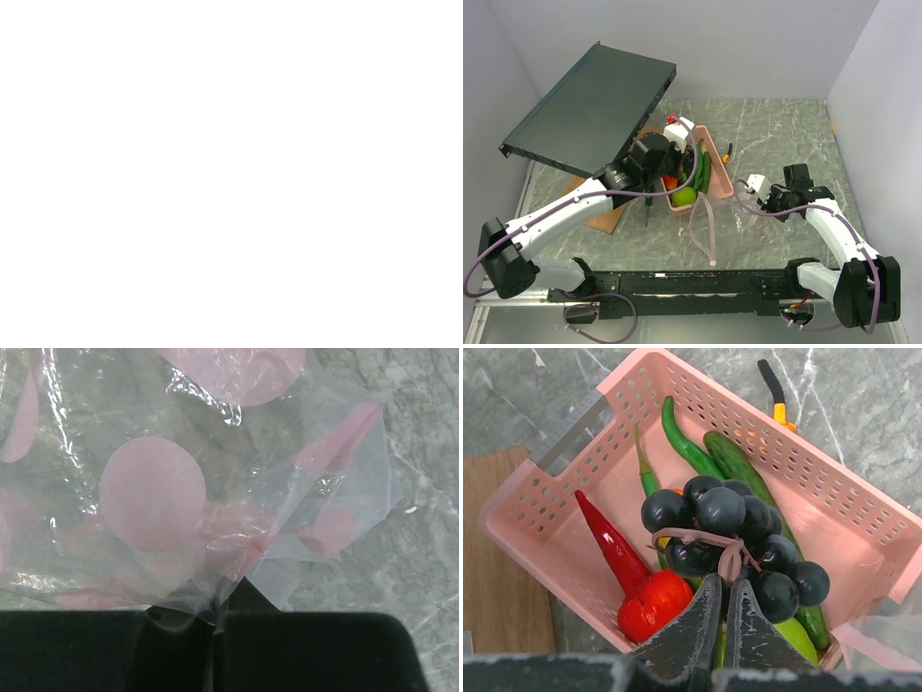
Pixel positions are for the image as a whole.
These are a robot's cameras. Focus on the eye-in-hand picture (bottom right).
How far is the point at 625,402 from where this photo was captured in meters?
0.395

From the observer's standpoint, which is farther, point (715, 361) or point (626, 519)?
point (715, 361)

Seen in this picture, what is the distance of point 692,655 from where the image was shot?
0.080 meters

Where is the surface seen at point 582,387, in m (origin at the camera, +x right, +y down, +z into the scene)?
(-0.116, -0.141, 0.478)

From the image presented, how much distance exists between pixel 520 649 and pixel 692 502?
0.974 ft

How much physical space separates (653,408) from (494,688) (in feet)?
1.364

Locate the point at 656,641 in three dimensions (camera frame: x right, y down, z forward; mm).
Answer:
(-7, 25, 89)

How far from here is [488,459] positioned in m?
0.450

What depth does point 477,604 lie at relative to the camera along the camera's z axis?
1.323 ft

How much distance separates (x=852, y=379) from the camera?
1.431 feet

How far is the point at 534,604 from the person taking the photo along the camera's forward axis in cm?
39.6

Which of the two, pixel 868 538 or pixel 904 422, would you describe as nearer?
pixel 868 538

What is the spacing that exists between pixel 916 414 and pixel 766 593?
0.364 m

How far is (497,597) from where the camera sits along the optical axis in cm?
40.3

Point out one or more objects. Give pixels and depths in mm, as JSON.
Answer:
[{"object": "basket", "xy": [843, 495], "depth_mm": 345}, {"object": "red pepper", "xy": [630, 573], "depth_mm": 378}]

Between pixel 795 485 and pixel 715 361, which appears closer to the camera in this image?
pixel 795 485

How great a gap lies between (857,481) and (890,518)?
0.040 meters

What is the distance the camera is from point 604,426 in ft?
1.306
